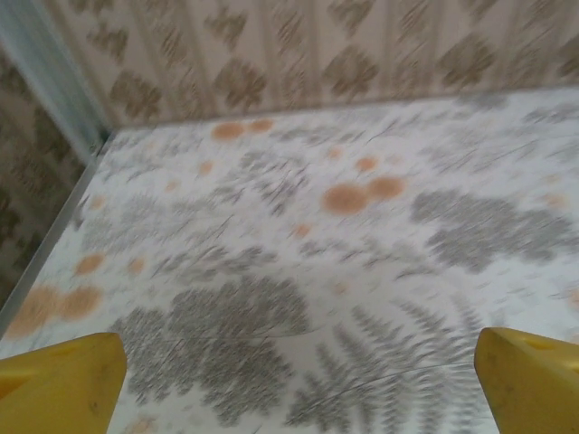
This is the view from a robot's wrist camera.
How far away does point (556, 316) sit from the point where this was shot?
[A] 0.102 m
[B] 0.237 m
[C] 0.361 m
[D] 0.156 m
B
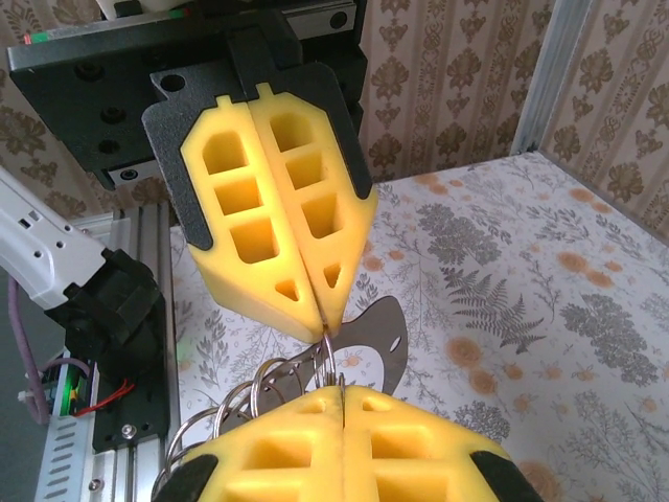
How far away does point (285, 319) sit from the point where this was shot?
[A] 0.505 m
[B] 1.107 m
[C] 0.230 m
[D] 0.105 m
D
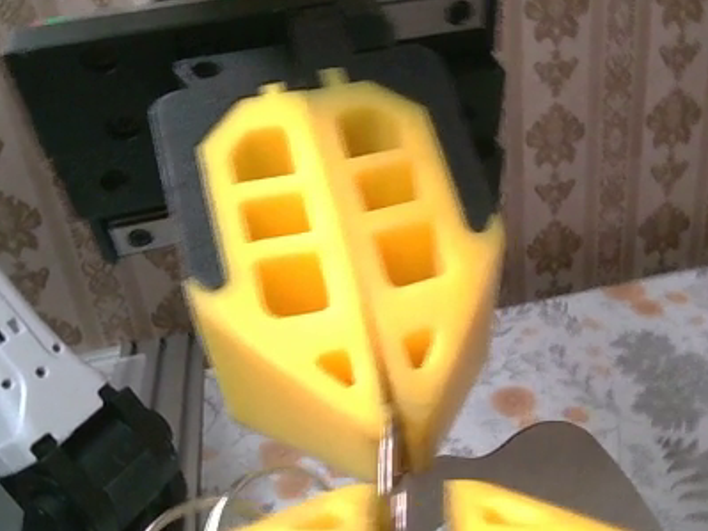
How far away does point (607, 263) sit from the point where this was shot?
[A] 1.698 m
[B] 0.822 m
B
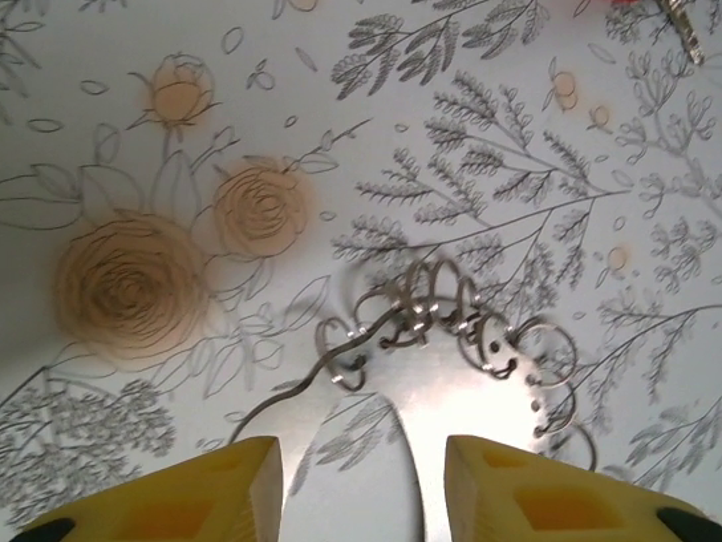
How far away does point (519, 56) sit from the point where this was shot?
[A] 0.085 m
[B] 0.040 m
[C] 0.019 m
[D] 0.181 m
D
